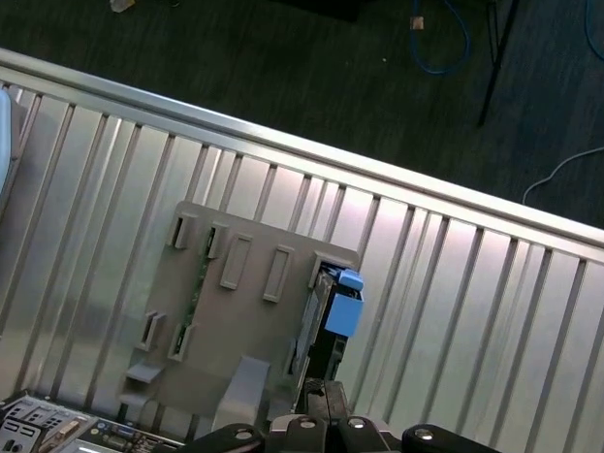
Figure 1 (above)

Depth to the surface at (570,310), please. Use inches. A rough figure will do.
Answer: Around 17 inches
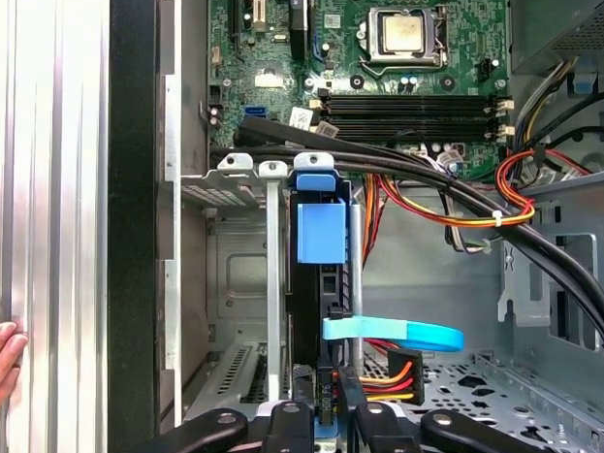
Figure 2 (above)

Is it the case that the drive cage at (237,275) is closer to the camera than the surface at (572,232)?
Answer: No
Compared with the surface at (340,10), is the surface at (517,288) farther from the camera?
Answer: No
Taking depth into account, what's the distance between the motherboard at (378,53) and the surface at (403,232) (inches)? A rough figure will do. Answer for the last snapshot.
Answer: Around 6 inches
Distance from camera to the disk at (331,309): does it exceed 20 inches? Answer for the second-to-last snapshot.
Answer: No
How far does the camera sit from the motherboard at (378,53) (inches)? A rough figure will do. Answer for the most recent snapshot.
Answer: Around 12 inches
